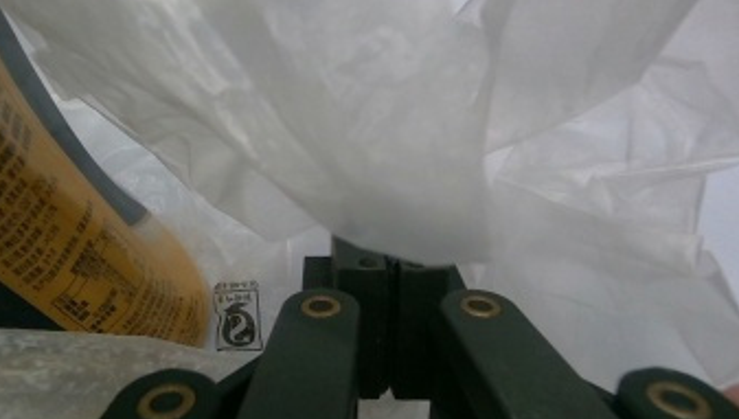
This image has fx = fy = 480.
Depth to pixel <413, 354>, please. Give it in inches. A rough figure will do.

3in

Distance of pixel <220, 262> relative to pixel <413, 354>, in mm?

94mm

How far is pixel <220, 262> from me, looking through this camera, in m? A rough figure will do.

0.15m

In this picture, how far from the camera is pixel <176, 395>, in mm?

56mm

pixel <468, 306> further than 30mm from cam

Yes

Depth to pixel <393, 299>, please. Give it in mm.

83mm

